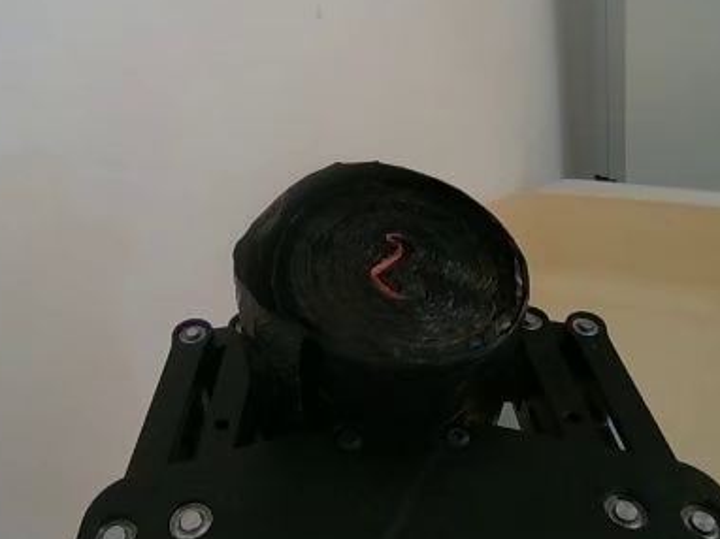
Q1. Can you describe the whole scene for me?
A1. A black gripper is holding a dark, tightly wound roll with a small reddish strip at its center. Behind it is a plain pale wall, with a cream-coloured surface with a light edge on the right and a grey area above it.

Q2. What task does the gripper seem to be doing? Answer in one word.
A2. Grasping

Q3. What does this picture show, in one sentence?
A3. It shows a black roll with a reddish bit in its middle held by a black mechanical gripper in front of a pale wall.

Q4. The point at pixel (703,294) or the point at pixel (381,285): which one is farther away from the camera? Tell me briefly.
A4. The point at pixel (703,294), I'd say.

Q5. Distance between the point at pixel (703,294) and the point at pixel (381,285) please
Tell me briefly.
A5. Somewhere around 49.8cm.

